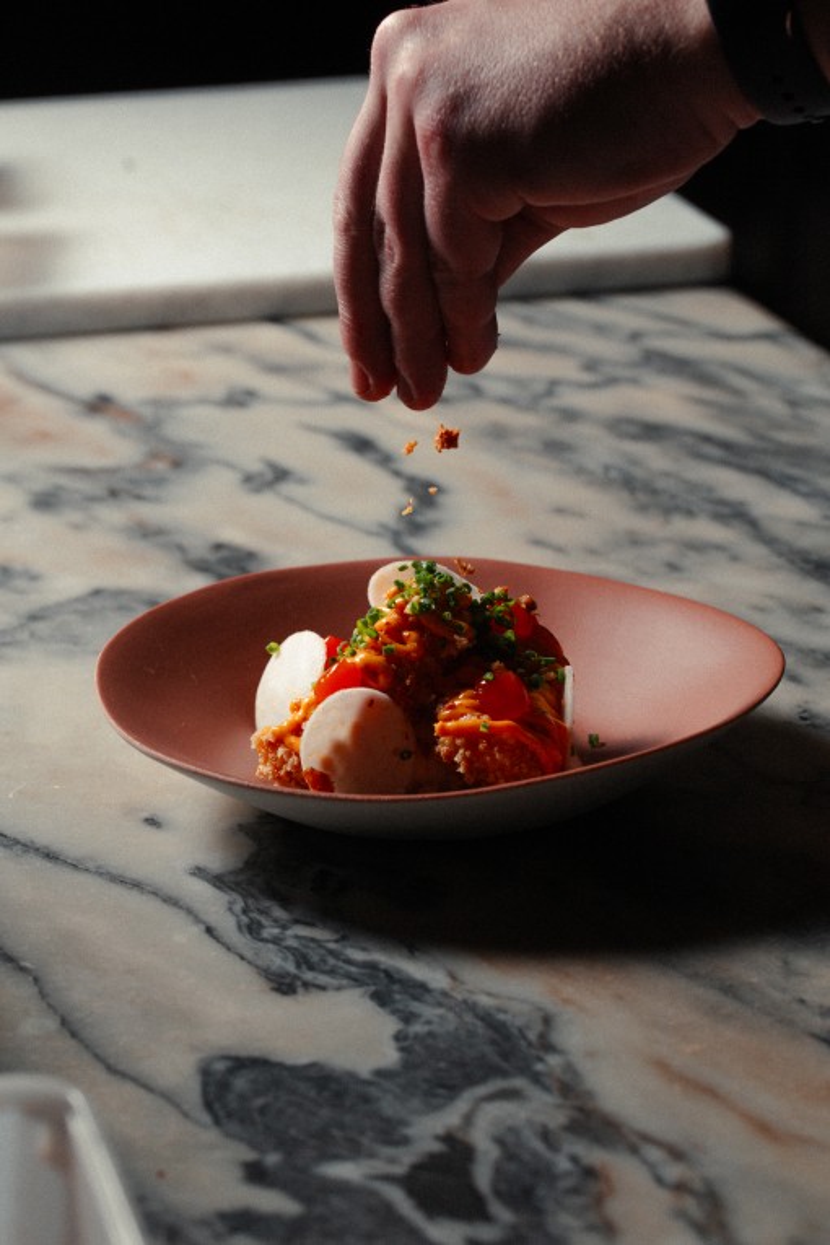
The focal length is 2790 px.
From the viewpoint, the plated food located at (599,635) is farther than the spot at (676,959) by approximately 13.8 cm.
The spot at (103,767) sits 89.9 cm from the camera.
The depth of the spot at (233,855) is 84.2 cm.
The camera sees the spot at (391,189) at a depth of 86.1 cm.
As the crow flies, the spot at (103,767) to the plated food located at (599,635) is 16.9 cm.
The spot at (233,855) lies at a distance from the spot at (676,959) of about 14.3 cm.
